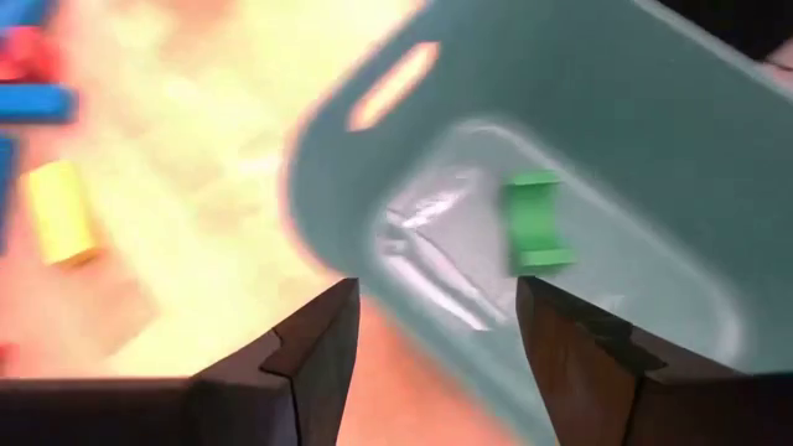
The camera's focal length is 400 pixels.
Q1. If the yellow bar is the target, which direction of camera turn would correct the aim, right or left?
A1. left

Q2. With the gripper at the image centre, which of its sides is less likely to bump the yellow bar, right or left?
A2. right

